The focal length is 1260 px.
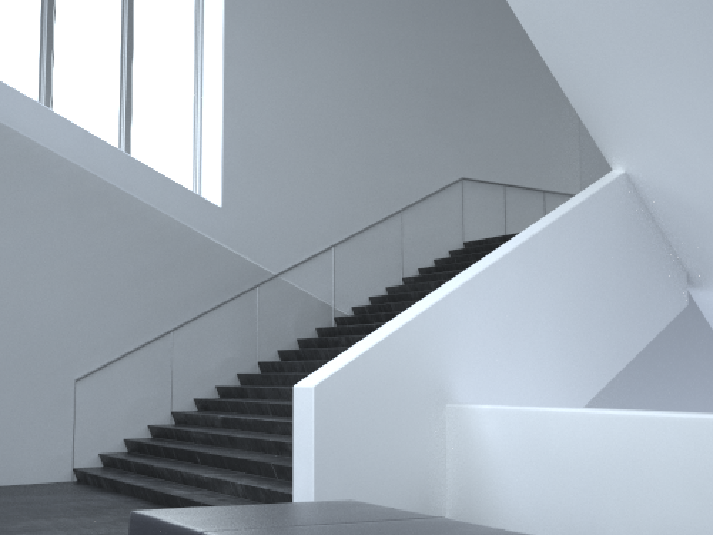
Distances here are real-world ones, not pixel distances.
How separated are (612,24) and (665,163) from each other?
7.47 feet

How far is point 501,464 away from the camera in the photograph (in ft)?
35.6

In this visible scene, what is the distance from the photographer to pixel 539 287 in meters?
13.1

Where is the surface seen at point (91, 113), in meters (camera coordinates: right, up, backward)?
(-3.67, 2.13, -17.35)

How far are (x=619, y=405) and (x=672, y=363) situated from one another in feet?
5.27

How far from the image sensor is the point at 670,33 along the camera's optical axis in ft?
38.2

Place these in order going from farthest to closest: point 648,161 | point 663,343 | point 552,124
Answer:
point 552,124 > point 663,343 > point 648,161

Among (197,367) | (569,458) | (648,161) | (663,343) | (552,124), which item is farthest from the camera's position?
(552,124)

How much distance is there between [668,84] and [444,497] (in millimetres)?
4573

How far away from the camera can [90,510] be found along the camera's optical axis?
12.8m

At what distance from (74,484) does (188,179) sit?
4.92 metres

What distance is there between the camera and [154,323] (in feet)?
56.3

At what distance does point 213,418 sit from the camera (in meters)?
15.9

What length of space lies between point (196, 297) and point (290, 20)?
4.63 m

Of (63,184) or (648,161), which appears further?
(63,184)

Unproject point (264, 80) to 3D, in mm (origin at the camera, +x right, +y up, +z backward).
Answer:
(-1377, 2796, -18759)

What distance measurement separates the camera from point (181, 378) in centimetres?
1741

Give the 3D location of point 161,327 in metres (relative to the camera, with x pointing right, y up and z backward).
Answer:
(-2.65, -0.81, -17.23)

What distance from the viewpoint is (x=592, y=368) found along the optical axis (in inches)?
548

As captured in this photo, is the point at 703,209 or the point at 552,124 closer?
the point at 703,209

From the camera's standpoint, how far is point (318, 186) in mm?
19389

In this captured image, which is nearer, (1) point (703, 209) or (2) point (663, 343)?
(1) point (703, 209)

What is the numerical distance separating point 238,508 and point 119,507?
5851 mm
